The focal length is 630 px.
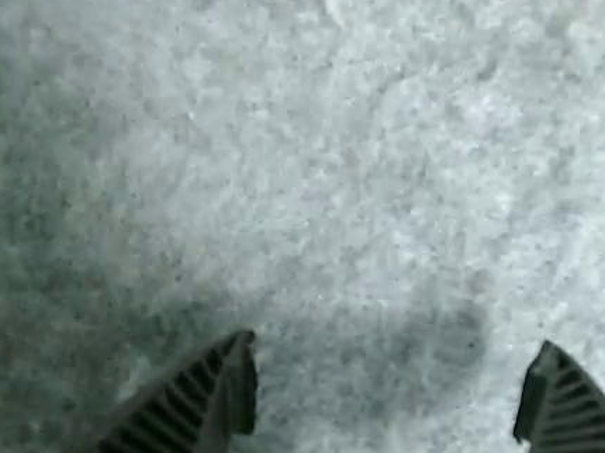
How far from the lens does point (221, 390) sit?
10.8cm

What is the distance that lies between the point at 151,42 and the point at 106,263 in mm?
53

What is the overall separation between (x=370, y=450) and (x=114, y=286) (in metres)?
0.067

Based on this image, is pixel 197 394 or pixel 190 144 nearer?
pixel 197 394

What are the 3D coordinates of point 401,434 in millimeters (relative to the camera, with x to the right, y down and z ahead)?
(21, 44, 134)

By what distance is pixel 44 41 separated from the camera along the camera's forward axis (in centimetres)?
15.3

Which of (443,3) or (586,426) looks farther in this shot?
(443,3)

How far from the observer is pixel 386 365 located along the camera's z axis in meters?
0.136

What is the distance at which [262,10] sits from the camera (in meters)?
0.151

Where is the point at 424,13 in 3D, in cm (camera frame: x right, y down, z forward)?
(2.8, -5.0, 14.8)

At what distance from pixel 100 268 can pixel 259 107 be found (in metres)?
0.051

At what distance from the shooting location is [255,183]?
0.144 metres

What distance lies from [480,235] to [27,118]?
10.8 centimetres

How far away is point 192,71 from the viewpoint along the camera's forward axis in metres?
0.149

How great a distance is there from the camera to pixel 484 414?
133 mm

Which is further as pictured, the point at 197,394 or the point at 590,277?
the point at 590,277

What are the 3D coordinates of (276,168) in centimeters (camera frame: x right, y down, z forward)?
(-0.6, -1.3, 14.4)

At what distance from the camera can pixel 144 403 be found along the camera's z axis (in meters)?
0.099

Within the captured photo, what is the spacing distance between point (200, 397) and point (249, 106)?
7.0cm

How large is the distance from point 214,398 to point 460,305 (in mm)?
60

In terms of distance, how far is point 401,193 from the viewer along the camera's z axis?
141 millimetres
